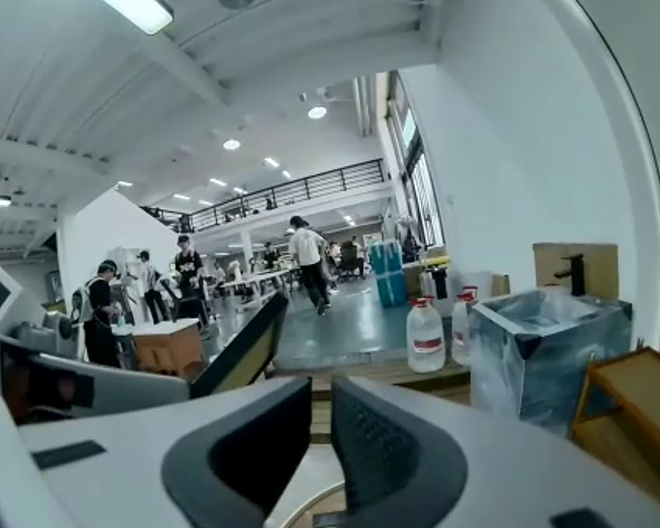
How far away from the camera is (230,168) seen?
624.0cm

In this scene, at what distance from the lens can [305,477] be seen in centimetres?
100.0

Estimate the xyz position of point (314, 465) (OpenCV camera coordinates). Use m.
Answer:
(-0.083, 1.146, 1.083)

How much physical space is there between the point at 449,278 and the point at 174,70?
273.0 cm

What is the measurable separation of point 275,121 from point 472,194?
5834 mm

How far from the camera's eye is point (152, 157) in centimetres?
200.4

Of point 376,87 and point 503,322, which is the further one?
point 376,87

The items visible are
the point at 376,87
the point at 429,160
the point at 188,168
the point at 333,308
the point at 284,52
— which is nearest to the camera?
the point at 284,52

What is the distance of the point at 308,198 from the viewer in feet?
20.702

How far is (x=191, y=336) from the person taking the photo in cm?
200.4

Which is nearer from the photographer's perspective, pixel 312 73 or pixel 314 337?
pixel 312 73

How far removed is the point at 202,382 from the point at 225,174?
7.338 m

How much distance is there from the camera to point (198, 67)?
4.575 feet

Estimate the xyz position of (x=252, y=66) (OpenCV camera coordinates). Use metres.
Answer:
(-0.648, -1.689, 1.587)

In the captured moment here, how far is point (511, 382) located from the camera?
0.634 m

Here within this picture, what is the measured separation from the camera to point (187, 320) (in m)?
2.172

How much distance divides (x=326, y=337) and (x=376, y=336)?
533mm

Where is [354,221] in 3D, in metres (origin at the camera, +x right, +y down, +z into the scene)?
(0.701, -1.206, 6.506)

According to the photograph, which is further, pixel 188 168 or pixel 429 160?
pixel 188 168

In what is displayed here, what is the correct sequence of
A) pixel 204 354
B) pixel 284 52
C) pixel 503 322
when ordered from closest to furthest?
pixel 503 322, pixel 284 52, pixel 204 354

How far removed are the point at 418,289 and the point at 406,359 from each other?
1.548 metres

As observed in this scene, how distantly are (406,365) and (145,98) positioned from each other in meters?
3.175

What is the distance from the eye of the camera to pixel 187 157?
5.924 m
